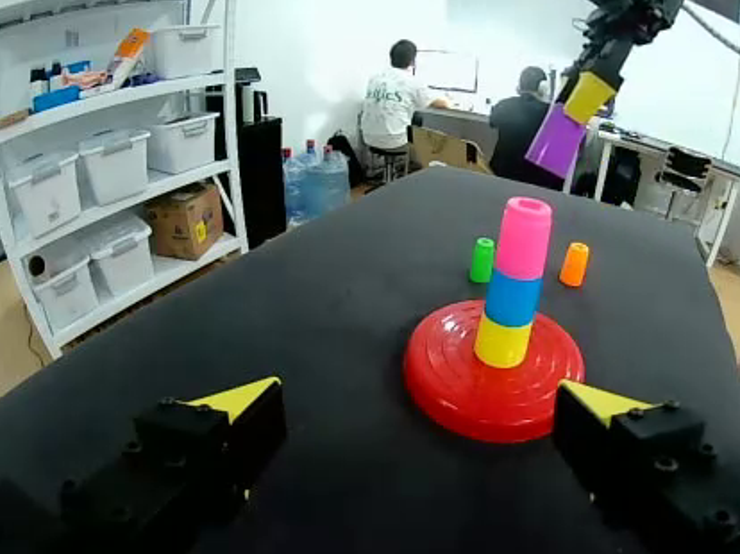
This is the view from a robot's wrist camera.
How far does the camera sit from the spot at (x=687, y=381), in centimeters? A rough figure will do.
~29 cm
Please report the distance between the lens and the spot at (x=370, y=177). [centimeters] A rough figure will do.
~279 cm
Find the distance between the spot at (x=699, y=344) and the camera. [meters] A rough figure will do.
~0.34 m
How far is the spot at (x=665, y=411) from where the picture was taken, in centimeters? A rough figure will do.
~7 cm
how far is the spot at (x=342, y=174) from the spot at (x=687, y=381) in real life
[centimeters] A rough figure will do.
~204 cm
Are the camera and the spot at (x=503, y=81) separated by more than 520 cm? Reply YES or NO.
NO
